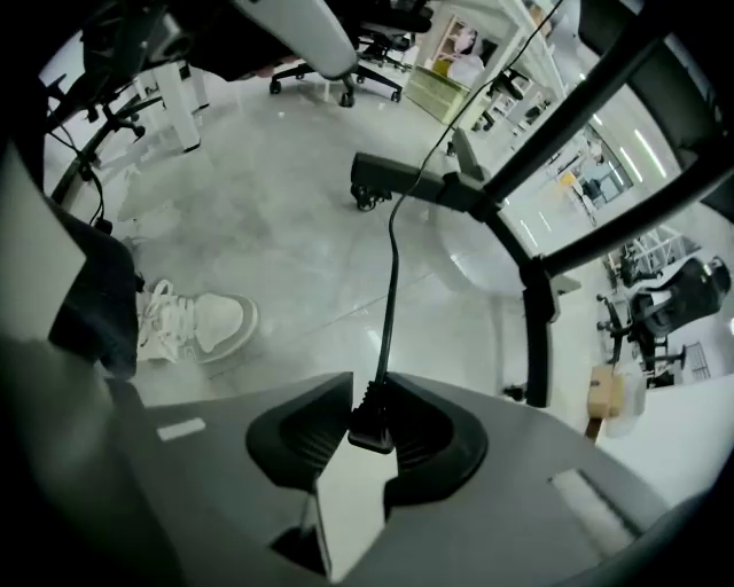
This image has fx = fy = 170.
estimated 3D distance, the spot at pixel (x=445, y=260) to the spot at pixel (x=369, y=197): 20.8 cm
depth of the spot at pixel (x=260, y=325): 23.1 cm
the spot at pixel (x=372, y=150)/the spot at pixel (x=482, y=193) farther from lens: the spot at pixel (x=372, y=150)
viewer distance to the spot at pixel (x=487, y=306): 36.0 cm
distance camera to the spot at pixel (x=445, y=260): 36.2 cm
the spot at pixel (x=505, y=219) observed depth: 29.1 cm
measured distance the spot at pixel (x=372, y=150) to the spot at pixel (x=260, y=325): 51.9 cm
